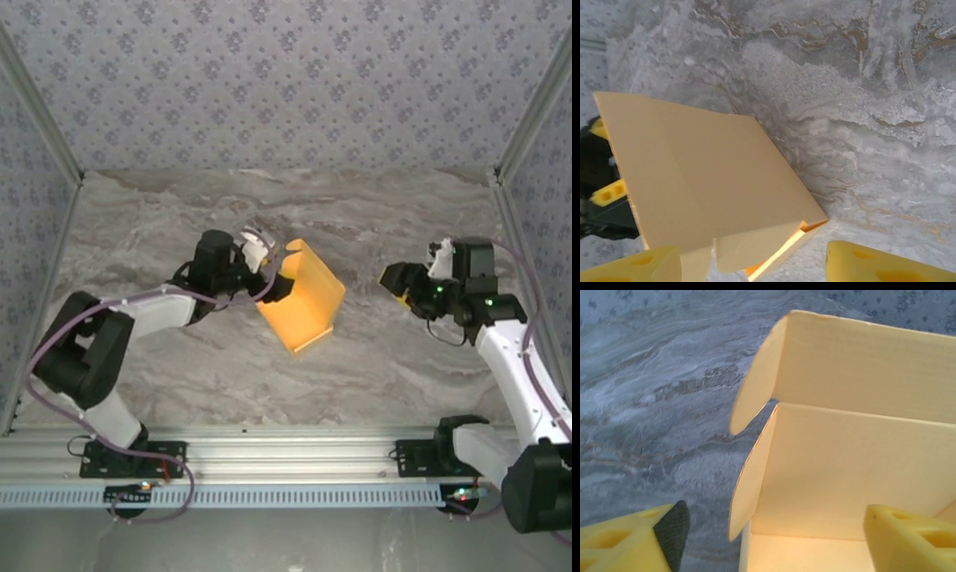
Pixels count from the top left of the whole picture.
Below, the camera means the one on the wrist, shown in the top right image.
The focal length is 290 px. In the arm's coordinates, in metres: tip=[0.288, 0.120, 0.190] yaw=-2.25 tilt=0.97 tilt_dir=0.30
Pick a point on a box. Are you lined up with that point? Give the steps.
Box: at (704, 177)
Where the gripper would land if it went straight down: (940, 199)
Offset right in the picture ~ -0.115 m
Offset up in the picture ~ 0.017 m
Picture right, in the arm's axes = (cos(yaw), sin(yaw)) = (cos(-2.25), sin(-2.25)) = (-0.628, -0.778)
Picture up, in the arm's axes = (-sin(yaw), cos(yaw)) = (0.778, -0.628)
Move = offset right * picture right + offset up * picture up = -0.115 * (-0.628, -0.778) + 0.017 * (0.778, -0.628) = (0.085, 0.079) m
Goal = tip + move = (0.288, 0.120) + (0.085, 0.079) = (0.373, 0.199) m
Distance to move = sqrt(0.085**2 + 0.079**2) = 0.116 m
Lined up (within 0.02 m)? 0.116 >= 0.02, so no
